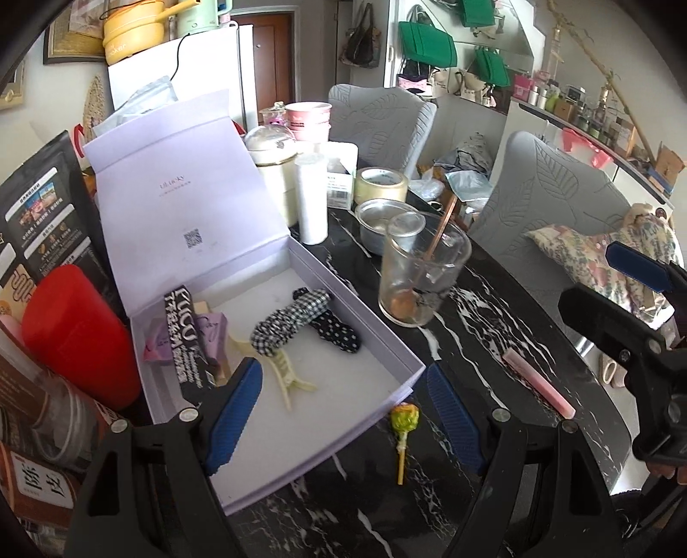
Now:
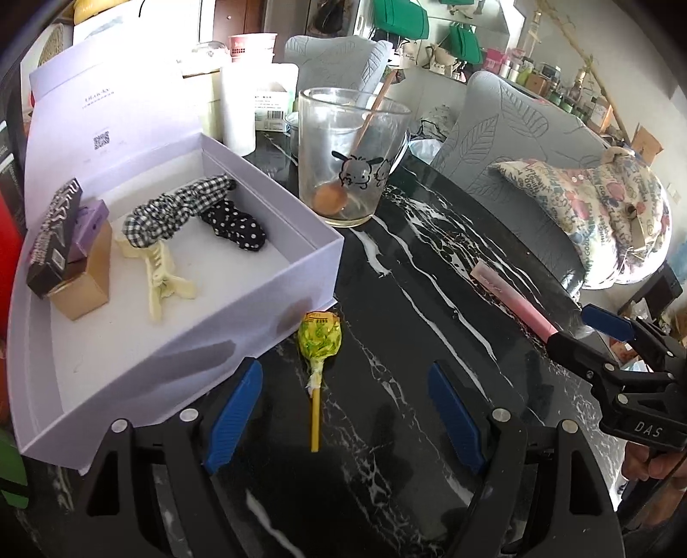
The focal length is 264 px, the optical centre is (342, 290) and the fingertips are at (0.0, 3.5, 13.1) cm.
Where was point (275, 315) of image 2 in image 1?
[382, 411]
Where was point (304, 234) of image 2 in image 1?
[395, 352]
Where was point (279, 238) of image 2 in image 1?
[373, 346]
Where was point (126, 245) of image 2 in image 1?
[247, 347]
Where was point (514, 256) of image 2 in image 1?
[538, 333]
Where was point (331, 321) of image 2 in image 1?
[413, 411]
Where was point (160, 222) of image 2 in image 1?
[281, 336]
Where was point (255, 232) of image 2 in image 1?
[355, 342]
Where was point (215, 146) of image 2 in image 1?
[302, 250]
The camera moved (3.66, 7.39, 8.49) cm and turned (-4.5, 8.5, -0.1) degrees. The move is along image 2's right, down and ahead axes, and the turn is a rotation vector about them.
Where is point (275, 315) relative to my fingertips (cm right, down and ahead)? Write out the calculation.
Match in image 1: (382, 411)
Lens distortion: too large to triangulate
Estimated depth ≈ 13.4 cm
Right of the camera = (x - centre x) · depth / focal length = (275 - 342) · 13.4 / 264 = -3.4 cm
Down from the camera = (y - centre y) · depth / focal length = (315 - 290) · 13.4 / 264 = 1.3 cm
Offset = (right, down, depth) - fingertips = (-3.4, 1.3, 13.4) - (0.0, 3.5, 13.1) = (-3.4, -2.2, 0.3) cm
Between the fingers? no
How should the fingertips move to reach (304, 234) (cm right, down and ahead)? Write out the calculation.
Match in image 1: (395, 352)
Lens distortion: small
With the camera's turn undone = (395, 352) rotated by (4.5, -8.5, 0.1) degrees = (355, 330)
Shift in y = 330 - 234 = 96 px
Pixels from centre = 330 - 290 = 40 px
Depth = (focal length · move down - pixels from centre · move ahead) / shift = (264 · 7.39 - 40 · 8.49) / 96 = (1950.96 - 339.6) / 96 = 1611.36 / 96 = 16.8 cm
Right of the camera ≈ -2.5 cm
Down from the camera ≈ -3.7 cm
Offset = (right, down, depth) - fingertips = (-2.5, -3.7, 16.8) - (0.0, 3.5, 13.1) = (-2.5, -7.2, 3.7) cm
Between the fingers? no
